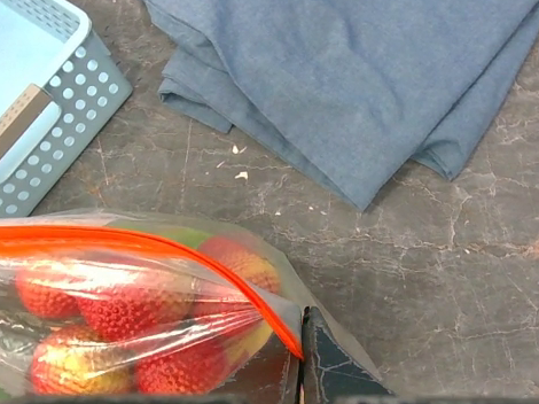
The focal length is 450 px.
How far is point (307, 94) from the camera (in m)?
0.344
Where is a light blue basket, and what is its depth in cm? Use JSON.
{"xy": [14, 39], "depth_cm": 44.1}
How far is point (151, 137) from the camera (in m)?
0.388
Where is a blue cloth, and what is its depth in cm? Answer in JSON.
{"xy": [352, 79], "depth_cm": 34.9}
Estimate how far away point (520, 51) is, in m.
0.340
